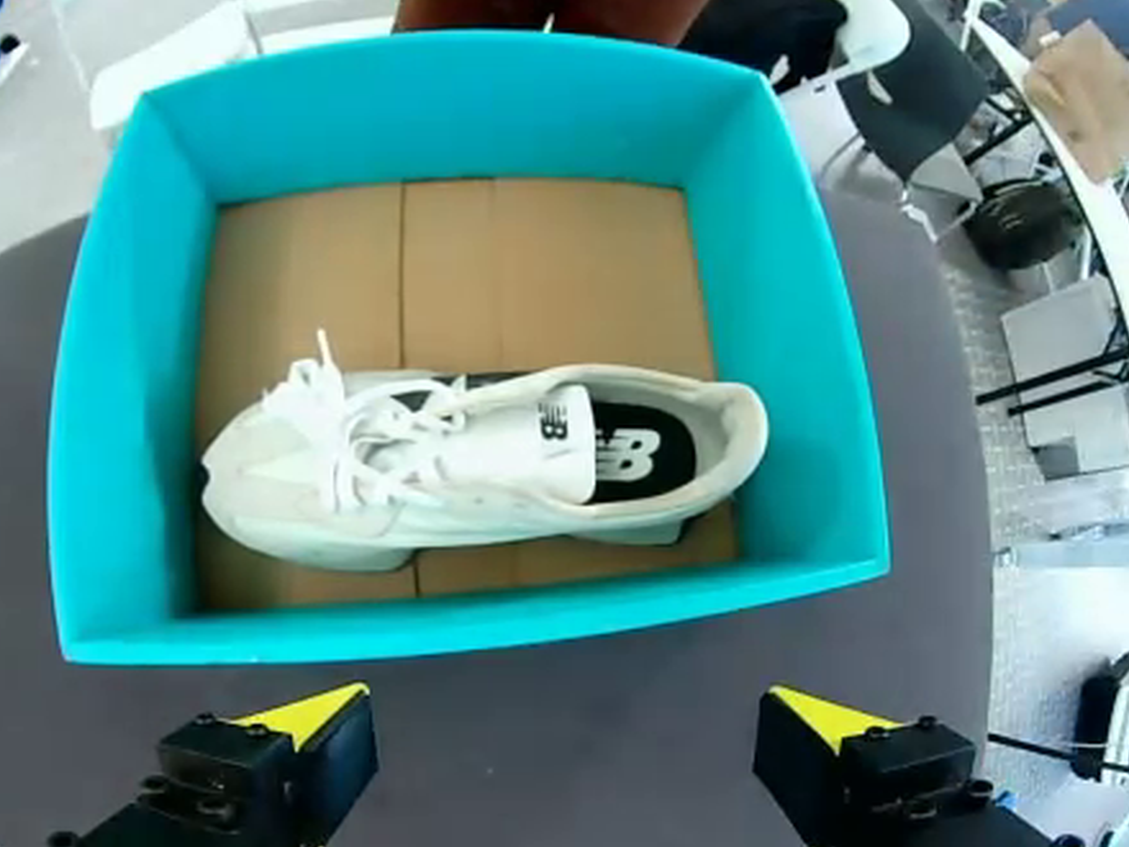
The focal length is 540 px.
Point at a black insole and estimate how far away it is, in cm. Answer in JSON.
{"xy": [645, 447], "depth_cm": 27.5}
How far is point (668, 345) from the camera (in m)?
0.353
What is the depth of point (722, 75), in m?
0.240
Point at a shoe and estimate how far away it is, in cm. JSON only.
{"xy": [355, 470], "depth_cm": 22.2}
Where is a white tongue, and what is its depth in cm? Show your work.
Location: (537, 447)
Edge pixels: (440, 445), (594, 445)
Size in pixels = 594 - 440 = 154 px
Real size ~ 6.6 cm
Depth = focal length * real size / size in pixels = 540 * 6.6 / 154 = 23.1 cm
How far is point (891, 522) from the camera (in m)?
0.389
